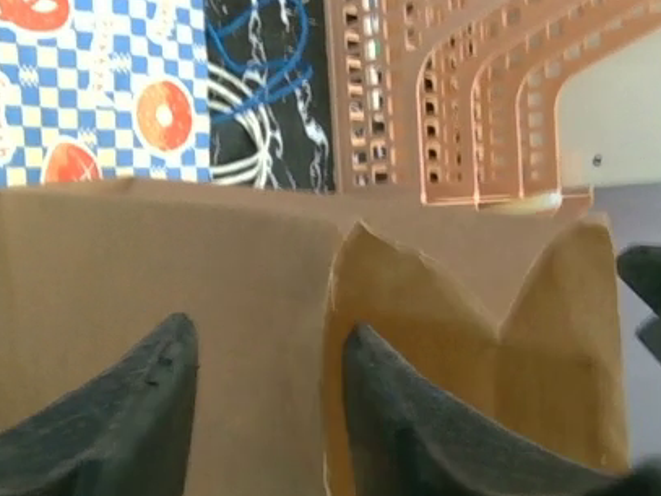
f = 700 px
> Nearer to camera: the spot at pixel (31, 38), or the spot at pixel (103, 340)?
the spot at pixel (103, 340)
> How far does the camera sit from the spot at pixel (179, 405)?
11.9 cm
> Which lies at the greater depth: the spot at pixel (655, 194) or the spot at pixel (393, 371)?
the spot at pixel (655, 194)
